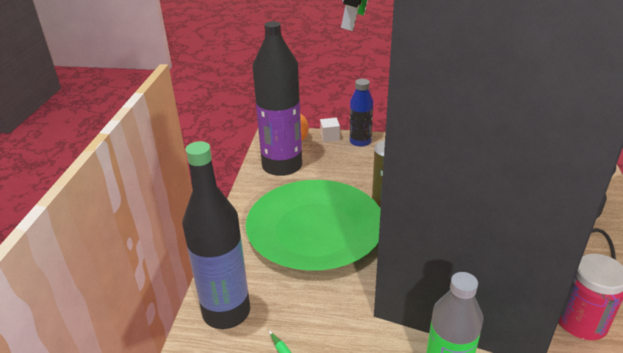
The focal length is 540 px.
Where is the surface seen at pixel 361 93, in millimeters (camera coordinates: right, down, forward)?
(106, -178, 1155)

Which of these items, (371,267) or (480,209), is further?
(371,267)

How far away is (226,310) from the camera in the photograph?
0.793 meters

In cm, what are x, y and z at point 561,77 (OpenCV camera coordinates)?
(24.3, -9.6, 52.4)

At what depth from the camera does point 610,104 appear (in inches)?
20.46

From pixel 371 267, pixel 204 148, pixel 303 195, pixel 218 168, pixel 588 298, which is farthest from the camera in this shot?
pixel 218 168

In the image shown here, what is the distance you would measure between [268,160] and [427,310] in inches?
19.17

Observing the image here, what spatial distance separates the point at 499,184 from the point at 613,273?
265mm

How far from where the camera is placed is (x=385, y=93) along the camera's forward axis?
2.836 m

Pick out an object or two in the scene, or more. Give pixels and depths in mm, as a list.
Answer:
- bottle [278,104]: 1037 mm
- plate [314,224]: 1000 mm
- cube [330,129]: 1223 mm

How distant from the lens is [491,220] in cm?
64.7

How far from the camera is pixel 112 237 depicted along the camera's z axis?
104.8 cm

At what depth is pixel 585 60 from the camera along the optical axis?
506mm

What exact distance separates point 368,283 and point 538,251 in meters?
0.311

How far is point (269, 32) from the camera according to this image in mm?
985

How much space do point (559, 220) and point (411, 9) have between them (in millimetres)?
291

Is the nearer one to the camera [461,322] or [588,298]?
[461,322]

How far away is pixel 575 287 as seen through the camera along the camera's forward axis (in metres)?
0.750
